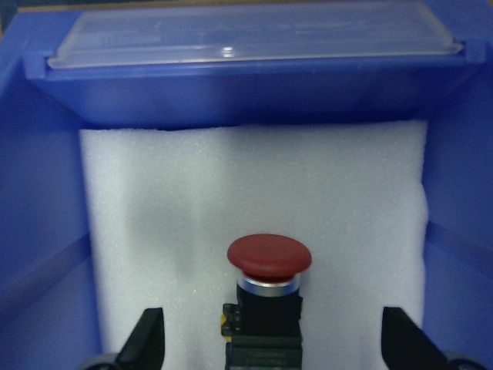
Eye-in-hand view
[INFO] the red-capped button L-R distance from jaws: 0.5cm to the left
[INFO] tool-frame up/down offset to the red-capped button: 2.7cm up
